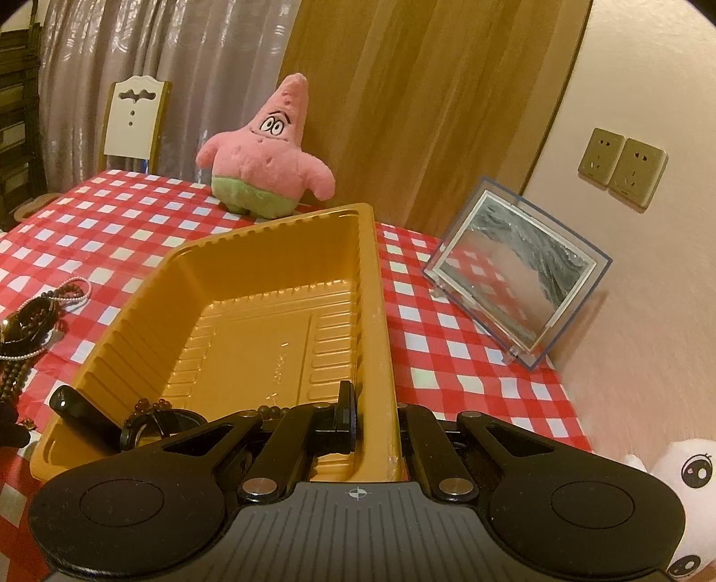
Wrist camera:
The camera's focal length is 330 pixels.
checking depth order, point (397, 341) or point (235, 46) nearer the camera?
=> point (397, 341)
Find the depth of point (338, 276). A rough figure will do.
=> approximately 11 inches
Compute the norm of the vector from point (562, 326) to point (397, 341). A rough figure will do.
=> approximately 8 inches
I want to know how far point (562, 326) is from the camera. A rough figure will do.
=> approximately 14 inches
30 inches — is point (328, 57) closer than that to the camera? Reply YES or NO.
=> YES
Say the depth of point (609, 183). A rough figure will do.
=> approximately 14 inches
